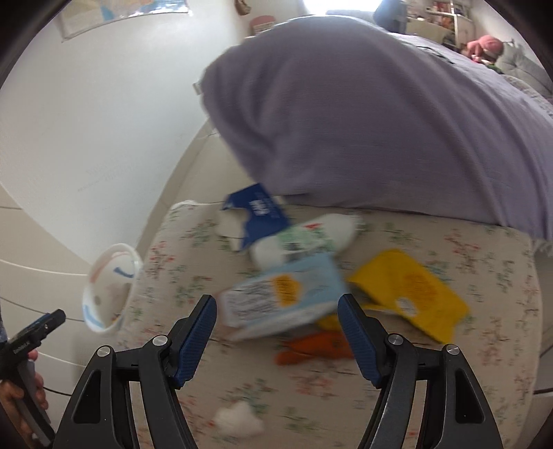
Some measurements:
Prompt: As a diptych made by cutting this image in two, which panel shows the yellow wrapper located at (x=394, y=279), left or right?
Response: right

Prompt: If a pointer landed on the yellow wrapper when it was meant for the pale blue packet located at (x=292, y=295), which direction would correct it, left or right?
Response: left

